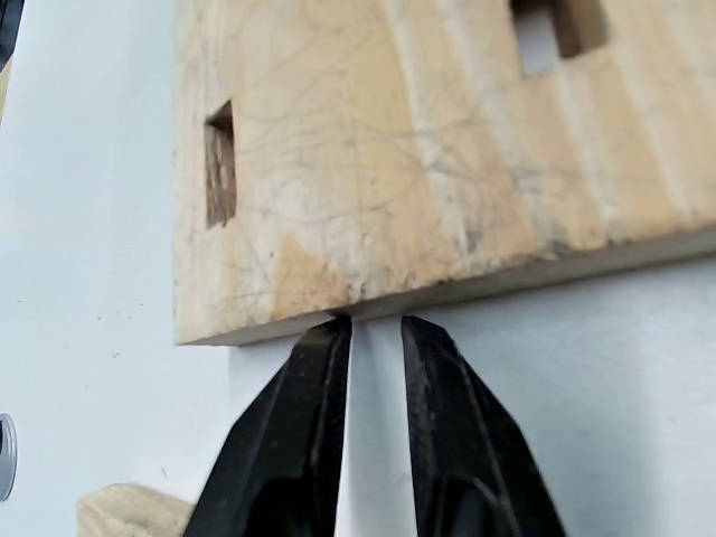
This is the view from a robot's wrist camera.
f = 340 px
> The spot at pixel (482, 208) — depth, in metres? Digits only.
0.069
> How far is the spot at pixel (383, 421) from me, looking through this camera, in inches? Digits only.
3.8
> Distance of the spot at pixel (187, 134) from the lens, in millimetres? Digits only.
119
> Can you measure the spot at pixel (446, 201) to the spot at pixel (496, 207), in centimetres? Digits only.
1.0
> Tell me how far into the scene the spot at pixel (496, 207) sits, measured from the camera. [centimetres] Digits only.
6.8
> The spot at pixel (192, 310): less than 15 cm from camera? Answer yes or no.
Yes
